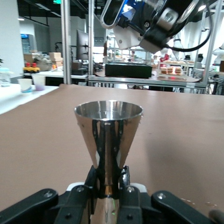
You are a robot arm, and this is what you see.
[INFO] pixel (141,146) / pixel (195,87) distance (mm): 1539
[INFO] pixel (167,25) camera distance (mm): 273
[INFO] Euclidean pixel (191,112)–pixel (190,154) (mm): 398
